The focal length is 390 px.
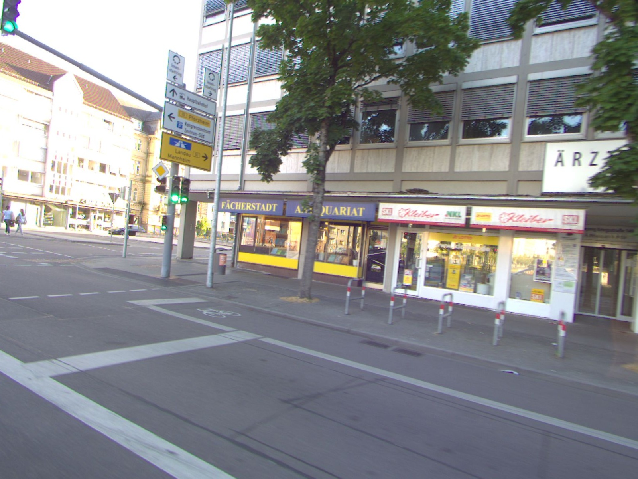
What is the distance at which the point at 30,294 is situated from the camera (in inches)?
295

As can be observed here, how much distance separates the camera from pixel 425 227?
13234 mm

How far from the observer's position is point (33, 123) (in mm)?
47310

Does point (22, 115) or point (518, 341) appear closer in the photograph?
point (518, 341)

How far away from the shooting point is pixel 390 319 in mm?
9116

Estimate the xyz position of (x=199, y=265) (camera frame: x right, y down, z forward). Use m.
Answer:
(-5.23, 1.09, 17.10)

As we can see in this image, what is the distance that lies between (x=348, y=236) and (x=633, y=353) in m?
9.03

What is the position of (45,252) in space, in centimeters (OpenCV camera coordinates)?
(-1160, 55, 1632)

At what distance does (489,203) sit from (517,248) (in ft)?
8.37

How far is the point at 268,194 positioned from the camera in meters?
14.4

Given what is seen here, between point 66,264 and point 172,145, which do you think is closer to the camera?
point 172,145

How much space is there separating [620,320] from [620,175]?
7.67 metres

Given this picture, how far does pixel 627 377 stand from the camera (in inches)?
254

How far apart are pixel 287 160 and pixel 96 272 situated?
26.7ft

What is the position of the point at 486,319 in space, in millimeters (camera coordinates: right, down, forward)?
(4368, 2005, 10399)

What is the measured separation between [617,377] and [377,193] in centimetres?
742

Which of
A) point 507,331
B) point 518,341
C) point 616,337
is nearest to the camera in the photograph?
point 518,341

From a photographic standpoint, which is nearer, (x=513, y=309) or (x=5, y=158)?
(x=513, y=309)

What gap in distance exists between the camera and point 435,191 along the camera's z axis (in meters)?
13.3

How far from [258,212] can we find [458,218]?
23.6 feet

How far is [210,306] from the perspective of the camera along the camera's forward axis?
8787mm

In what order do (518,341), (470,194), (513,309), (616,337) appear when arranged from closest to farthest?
(518,341)
(616,337)
(513,309)
(470,194)

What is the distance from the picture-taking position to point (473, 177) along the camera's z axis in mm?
12642
